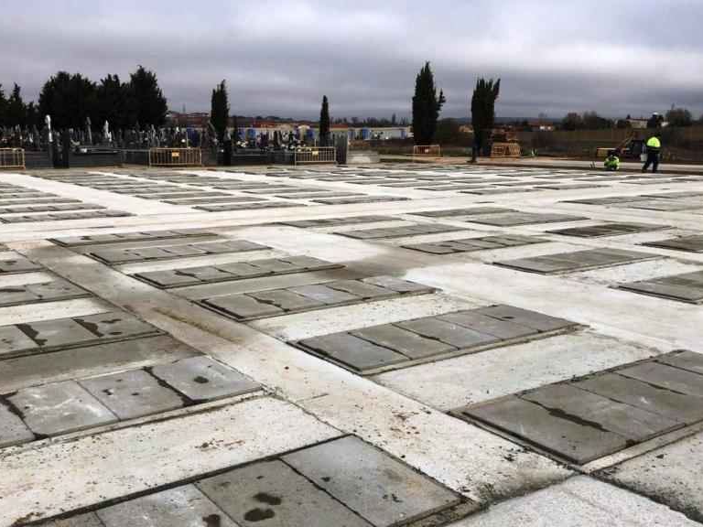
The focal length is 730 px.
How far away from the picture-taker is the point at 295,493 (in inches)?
142

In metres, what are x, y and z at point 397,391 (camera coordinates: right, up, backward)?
(0.32, -0.89, -5.11)

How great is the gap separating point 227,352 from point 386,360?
1288mm

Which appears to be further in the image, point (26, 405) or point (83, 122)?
point (83, 122)

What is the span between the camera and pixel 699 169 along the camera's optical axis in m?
33.4

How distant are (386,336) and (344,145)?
1303 inches

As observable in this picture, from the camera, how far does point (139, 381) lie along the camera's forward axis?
17.0 ft

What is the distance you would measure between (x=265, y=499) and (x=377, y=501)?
1.78 ft

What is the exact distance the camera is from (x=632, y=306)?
7.61m

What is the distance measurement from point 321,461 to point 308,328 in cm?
271

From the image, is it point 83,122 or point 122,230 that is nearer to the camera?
point 122,230

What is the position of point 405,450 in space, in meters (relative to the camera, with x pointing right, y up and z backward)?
(0.30, -1.06, -4.15)

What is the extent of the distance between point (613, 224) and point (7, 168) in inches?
1065

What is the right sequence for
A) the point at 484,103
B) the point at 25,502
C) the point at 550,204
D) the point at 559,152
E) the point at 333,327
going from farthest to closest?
the point at 559,152, the point at 484,103, the point at 550,204, the point at 333,327, the point at 25,502

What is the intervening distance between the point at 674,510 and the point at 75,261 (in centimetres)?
818

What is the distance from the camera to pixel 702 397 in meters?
5.03

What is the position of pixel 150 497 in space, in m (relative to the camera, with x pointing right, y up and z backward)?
(-0.98, -1.15, -3.55)

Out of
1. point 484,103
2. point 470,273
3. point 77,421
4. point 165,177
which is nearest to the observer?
point 77,421

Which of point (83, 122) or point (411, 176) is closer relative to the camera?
point (411, 176)

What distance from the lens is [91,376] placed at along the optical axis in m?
5.27

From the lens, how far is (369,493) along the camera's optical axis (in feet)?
12.0

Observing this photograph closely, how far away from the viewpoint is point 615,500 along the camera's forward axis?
3636 millimetres

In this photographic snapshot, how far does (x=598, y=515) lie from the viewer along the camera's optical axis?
11.5 ft
